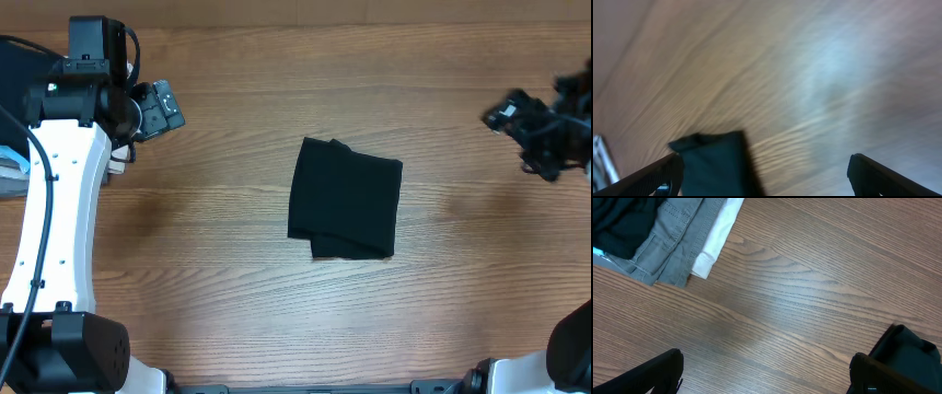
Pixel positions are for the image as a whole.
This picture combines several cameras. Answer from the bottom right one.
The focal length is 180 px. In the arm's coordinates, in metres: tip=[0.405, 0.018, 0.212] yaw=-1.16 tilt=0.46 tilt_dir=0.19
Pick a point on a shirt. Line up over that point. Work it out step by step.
Shirt: at (915, 344)
Spot straight below the gripper: (754, 314)
Gap right in the picture ~ 0.307 m
Gap up in the picture ~ -0.056 m
Picture right, in the arm's axes = (cos(yaw), sin(yaw)) = (cos(-1.16), sin(-1.16)) = (0.399, -0.917)
Picture up, in the arm's axes = (-sin(yaw), cos(yaw)) = (0.917, 0.399)
Move = gap right * picture right + gap up * picture up = 0.307 * (0.399, -0.917) + (-0.056) * (0.917, 0.399) = (0.071, -0.304) m
New position = tip + move = (0.405, 0.018) + (0.071, -0.304) = (0.476, -0.286) m
Distance to move = sqrt(0.071**2 + (-0.304)**2) = 0.312 m
Already lined up (within 0.02 m)? 0.312 >= 0.02, so no
